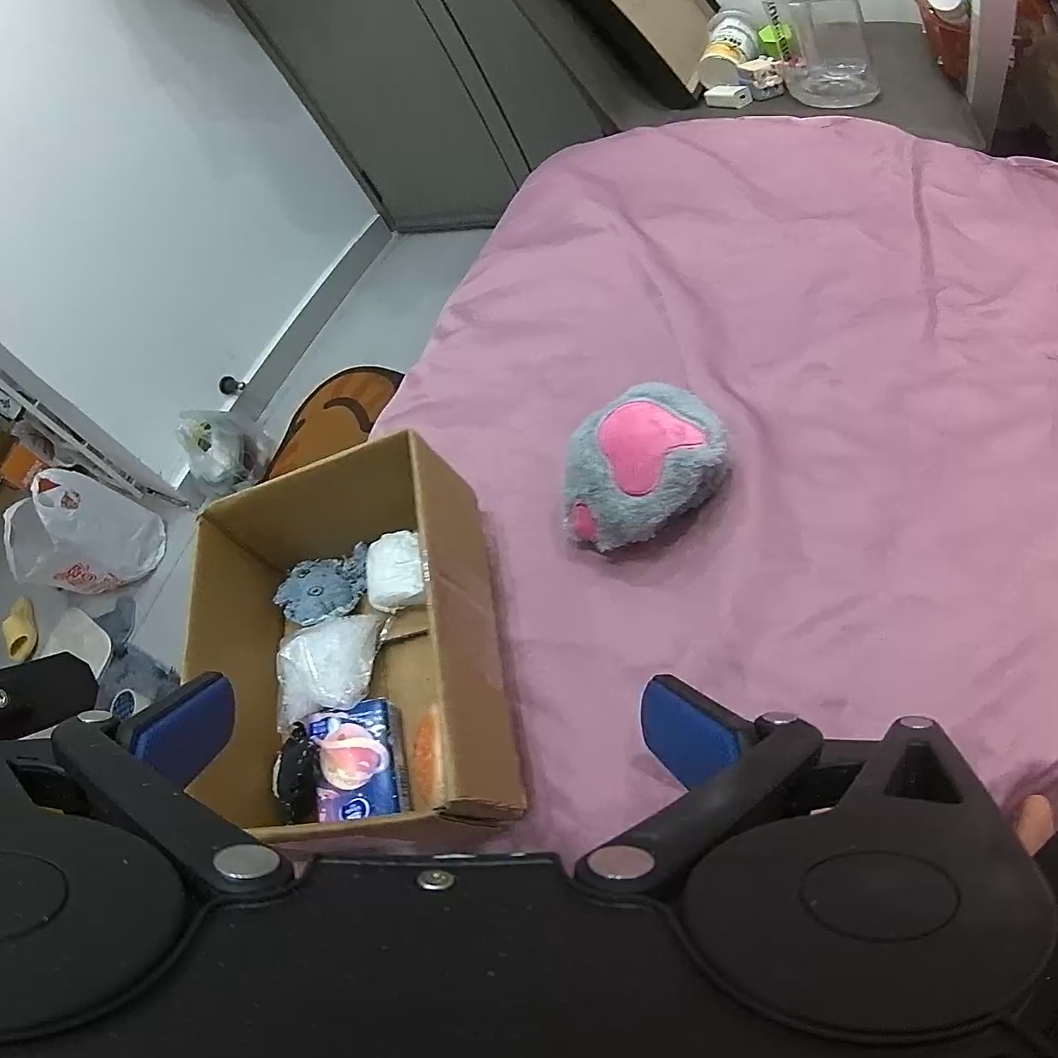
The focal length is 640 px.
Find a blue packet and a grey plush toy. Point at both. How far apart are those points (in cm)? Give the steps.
Blue packet: pixel (362, 765), depth ~ 31.8 cm
Grey plush toy: pixel (647, 456), depth ~ 29.2 cm
Offset across the image ~ 21.1 cm
Depth offset = 31.8 - 29.2 = 2.6 cm
Distance = sqrt(offset across the image**2 + depth offset**2) = sqrt(21.1**2 + 2.6**2) = 21.3 cm
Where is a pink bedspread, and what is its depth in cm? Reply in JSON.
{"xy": [884, 305], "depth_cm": 32.0}
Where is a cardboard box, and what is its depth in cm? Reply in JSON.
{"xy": [443, 672], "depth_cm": 25.6}
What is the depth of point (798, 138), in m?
0.416
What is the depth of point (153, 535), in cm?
131.2
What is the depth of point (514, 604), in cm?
35.8
